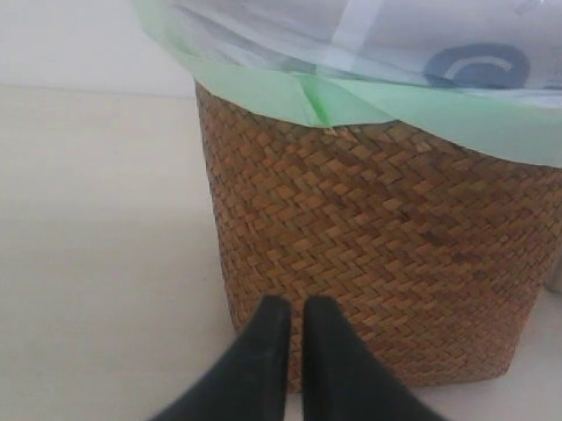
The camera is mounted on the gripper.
Could you work out the distance between point 47,188 and point 121,59, in inches? Round it.

~7 in

How far off is point 47,188 from whoever took this picture, in inches? Round it.

~16 in

Between point 141,378 and point 137,64, which is further from where the shot was taken?

point 137,64

